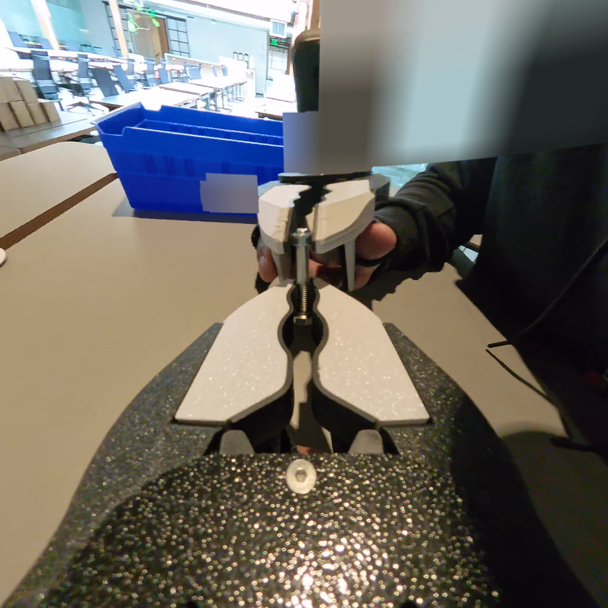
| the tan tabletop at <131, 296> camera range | 9 in |
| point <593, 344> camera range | 9 in |
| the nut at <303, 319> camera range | 5 in |
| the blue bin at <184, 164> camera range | 13 in |
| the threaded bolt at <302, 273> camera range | 5 in |
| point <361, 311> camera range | 4 in |
